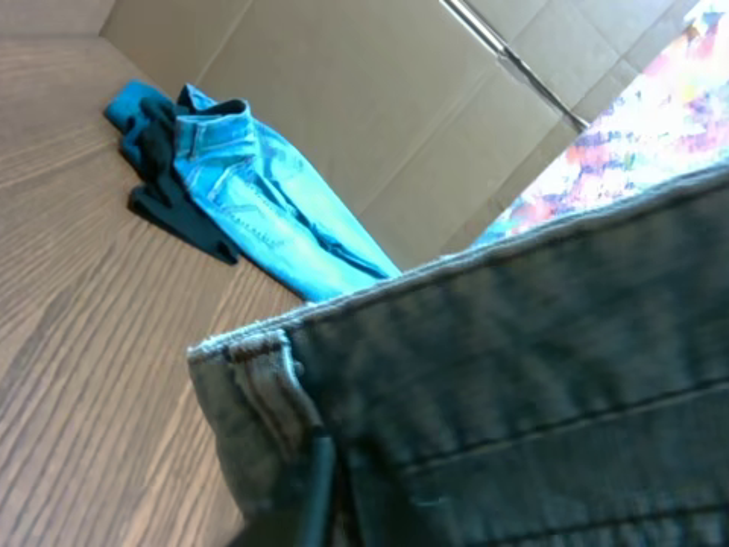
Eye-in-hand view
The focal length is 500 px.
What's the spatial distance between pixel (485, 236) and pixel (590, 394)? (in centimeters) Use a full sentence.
The actual distance between pixel (485, 236) and pixel (590, 394) is close to 95.2 cm.
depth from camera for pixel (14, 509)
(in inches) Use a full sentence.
The distance between the lens and pixel (14, 509) is 9.6 in.
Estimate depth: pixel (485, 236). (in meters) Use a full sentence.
The range from the camera to pixel (485, 236) is 1.017 m.
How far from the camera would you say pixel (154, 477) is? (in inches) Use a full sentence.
Seen from the camera, pixel (154, 477) lies at a depth of 12.5 in.
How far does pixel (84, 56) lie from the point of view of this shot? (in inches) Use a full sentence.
Along the camera's viewing axis, pixel (84, 56) is 27.3 in out.
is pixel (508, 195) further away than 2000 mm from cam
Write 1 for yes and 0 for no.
0
